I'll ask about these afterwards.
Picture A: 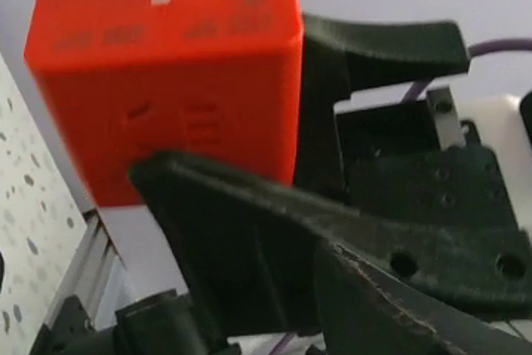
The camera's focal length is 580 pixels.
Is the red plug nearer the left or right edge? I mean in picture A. left
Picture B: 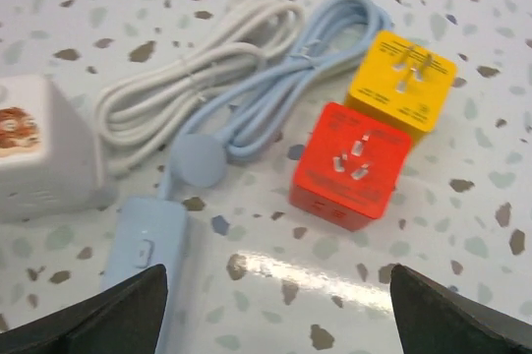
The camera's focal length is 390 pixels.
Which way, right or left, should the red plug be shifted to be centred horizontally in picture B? left
